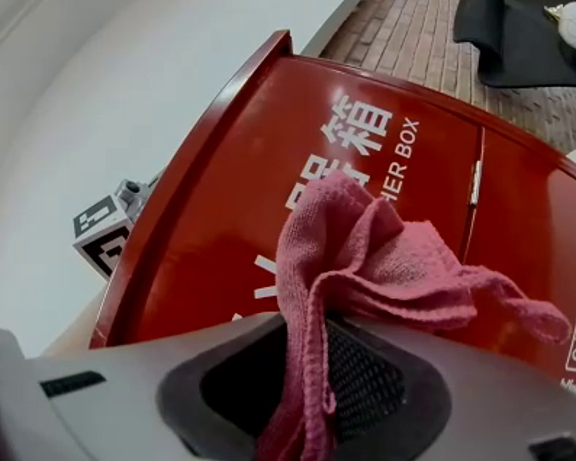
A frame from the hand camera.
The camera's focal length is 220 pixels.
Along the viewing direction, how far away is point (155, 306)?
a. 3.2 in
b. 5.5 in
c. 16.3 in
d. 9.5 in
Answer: b.
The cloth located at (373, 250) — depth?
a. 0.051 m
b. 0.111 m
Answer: b.
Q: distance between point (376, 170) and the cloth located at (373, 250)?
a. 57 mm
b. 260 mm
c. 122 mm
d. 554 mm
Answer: a.
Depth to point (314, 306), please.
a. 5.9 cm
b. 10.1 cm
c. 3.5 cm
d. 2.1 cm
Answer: b.
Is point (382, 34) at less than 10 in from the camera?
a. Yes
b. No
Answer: b.
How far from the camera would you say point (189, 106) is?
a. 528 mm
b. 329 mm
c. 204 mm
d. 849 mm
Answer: a.
